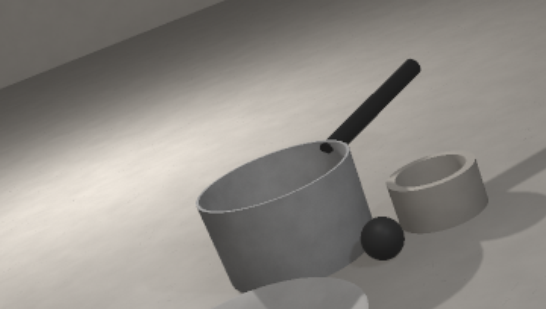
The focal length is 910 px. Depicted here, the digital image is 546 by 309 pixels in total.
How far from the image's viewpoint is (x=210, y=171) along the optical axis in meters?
1.427

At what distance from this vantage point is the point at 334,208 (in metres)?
0.889

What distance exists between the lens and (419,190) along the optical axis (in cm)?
88.9

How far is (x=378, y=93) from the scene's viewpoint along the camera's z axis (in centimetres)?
104.1

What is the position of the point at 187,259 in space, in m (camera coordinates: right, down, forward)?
(-0.102, 0.126, 1.087)

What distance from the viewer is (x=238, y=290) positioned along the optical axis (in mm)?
939

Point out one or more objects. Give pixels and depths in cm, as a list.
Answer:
- pot [302, 217]: 87.5 cm
- ball [382, 238]: 85.6 cm

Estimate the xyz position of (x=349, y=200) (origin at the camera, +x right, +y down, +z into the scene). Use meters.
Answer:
(0.076, 0.046, 0.905)

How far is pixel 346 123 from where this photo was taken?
1011 millimetres

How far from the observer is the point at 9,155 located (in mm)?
2249

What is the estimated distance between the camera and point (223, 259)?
934mm
